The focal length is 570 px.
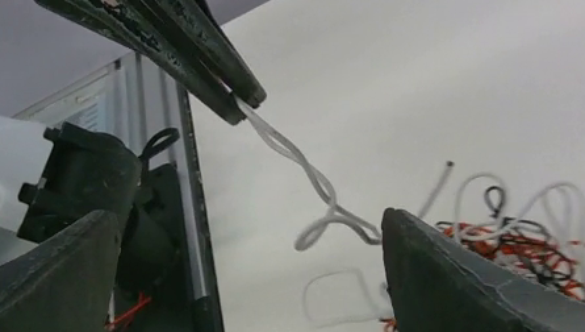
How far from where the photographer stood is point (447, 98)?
18.33 inches

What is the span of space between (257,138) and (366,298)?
0.622ft

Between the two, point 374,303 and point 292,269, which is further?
point 292,269

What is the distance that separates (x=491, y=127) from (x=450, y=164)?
0.042 meters

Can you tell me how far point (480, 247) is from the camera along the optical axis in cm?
38.6

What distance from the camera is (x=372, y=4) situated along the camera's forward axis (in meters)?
0.562

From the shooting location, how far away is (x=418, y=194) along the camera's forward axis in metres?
0.427

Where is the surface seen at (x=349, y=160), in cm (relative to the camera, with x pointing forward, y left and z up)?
(46.9, -4.5, 0.5)

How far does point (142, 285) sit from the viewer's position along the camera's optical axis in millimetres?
450

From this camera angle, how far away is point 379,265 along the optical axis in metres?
0.408

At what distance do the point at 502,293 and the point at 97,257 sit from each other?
3.29 inches

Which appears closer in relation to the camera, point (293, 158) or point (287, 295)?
point (287, 295)

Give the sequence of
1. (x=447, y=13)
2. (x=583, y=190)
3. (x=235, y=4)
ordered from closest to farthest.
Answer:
(x=583, y=190) < (x=447, y=13) < (x=235, y=4)

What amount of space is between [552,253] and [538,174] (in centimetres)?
6.1

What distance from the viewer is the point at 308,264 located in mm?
430

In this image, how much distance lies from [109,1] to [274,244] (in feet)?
1.143

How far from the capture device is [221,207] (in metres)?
0.496

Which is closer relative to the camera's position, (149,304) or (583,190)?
(583,190)

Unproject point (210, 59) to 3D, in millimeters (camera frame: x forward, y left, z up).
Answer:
(131, 19, 25)

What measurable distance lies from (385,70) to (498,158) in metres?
0.136

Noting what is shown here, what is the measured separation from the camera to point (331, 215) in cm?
44.4

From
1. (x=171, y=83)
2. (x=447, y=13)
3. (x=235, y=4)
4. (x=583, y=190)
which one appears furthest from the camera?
(x=235, y=4)

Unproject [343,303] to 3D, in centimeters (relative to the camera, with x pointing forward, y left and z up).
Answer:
(40.2, -3.5, -9.6)
